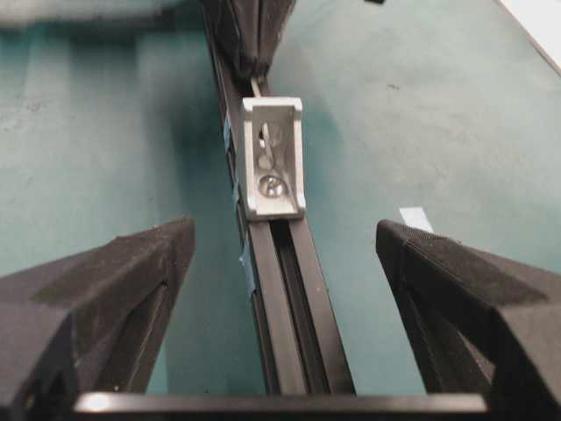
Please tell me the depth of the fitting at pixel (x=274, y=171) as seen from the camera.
187 mm
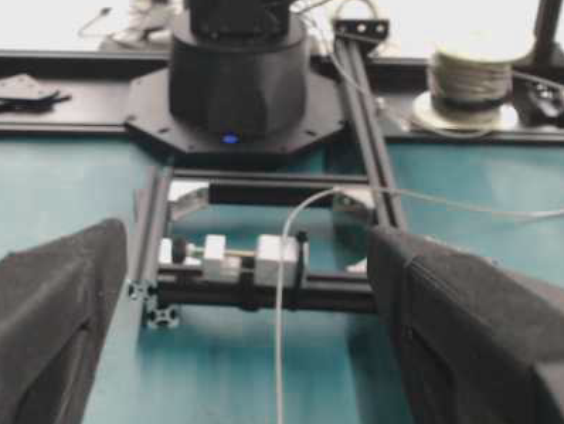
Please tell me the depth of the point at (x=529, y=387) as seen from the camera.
94 mm
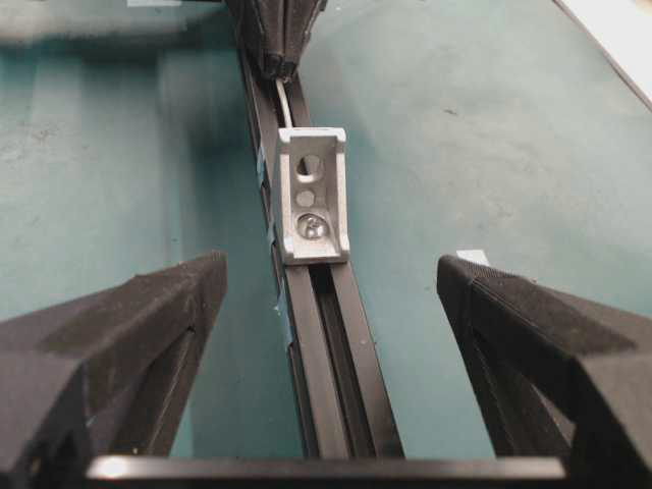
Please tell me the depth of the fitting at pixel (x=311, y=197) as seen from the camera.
193 mm
